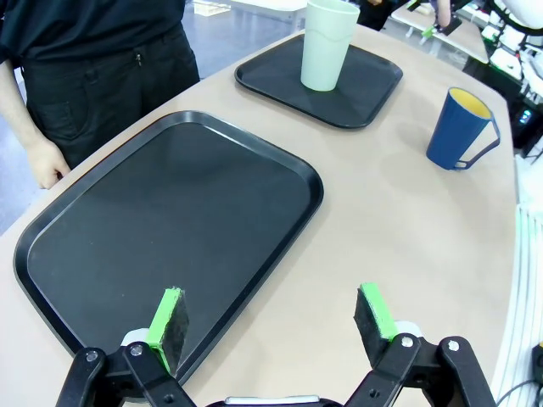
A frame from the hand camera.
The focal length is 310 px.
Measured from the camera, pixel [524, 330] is 42.3 cm away.
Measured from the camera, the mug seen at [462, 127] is 36.9 cm away.
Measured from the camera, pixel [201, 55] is 239.0 cm away.
